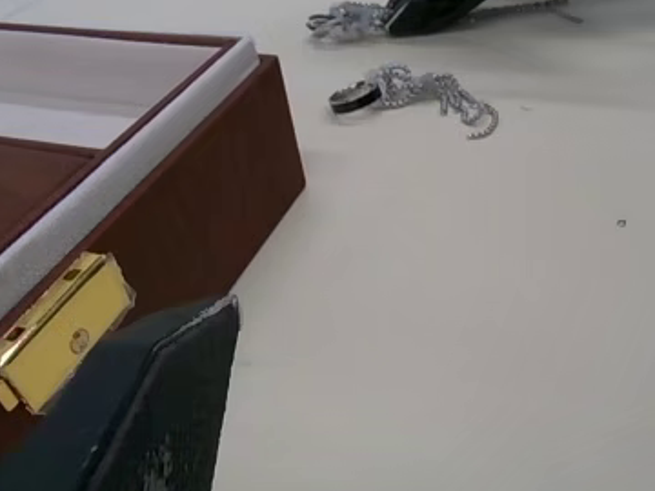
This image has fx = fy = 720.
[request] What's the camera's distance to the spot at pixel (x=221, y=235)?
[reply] ~21.3 centimeters
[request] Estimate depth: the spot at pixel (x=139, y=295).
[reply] ~18.1 centimeters
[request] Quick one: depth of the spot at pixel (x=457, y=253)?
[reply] ~21.9 centimeters
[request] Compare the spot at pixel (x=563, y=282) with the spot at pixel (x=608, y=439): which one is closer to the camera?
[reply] the spot at pixel (x=608, y=439)
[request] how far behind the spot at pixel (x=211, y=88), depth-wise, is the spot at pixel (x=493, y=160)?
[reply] ~4.7 centimeters
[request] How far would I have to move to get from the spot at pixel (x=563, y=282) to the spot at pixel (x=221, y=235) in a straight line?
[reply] ~10.0 centimeters
